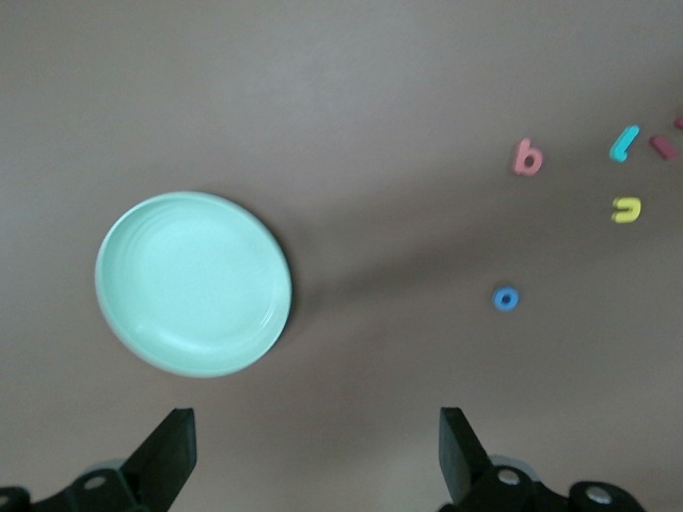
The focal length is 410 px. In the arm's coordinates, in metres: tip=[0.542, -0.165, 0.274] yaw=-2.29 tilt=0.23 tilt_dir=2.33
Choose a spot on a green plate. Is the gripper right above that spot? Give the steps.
Green plate: pixel (193, 280)
Spot straight below the gripper: (339, 236)
Gap right in the picture ≈ -0.156 m
Gap up in the picture ≈ -0.044 m
Picture right, in the arm's axes = (cos(yaw), sin(yaw)) = (cos(-2.29), sin(-2.29)) = (-0.659, -0.752)
Picture up, in the arm's axes = (-sin(yaw), cos(yaw)) = (0.752, -0.659)
Move = gap right * picture right + gap up * picture up = -0.156 * (-0.659, -0.752) + (-0.044) * (0.752, -0.659) = (0.070, 0.146) m
Goal = tip + move = (0.542, -0.165) + (0.070, 0.146) = (0.612, -0.019) m
Distance to move = sqrt(0.070^2 + 0.146^2) = 0.162 m
Lined up (within 0.02 m)? 0.162 >= 0.02, so no
